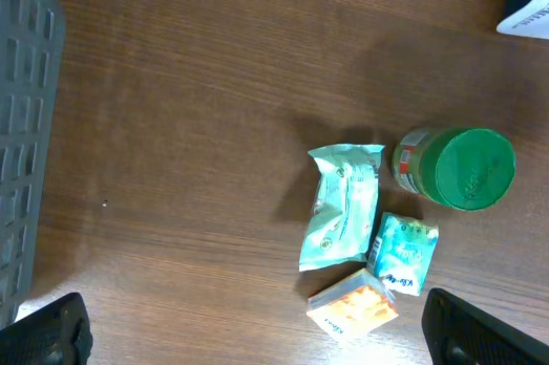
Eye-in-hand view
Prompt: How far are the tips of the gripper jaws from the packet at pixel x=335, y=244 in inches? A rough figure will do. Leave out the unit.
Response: 9

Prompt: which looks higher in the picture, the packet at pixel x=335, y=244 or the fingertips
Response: the packet at pixel x=335, y=244

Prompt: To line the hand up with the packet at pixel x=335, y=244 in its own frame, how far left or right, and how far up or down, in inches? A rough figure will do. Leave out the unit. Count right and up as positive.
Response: [3, -4]

